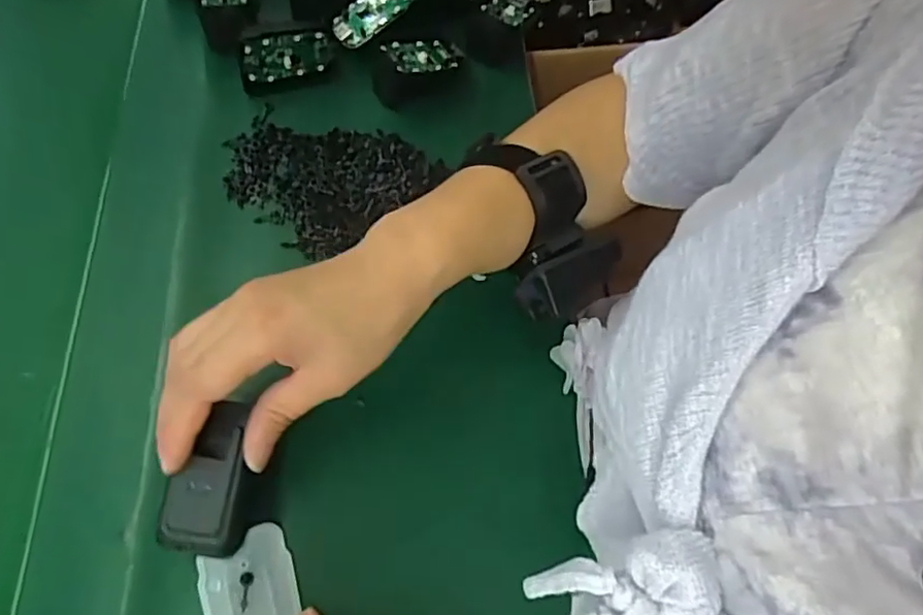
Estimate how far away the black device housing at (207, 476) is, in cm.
29.2
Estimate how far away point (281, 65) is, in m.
0.441
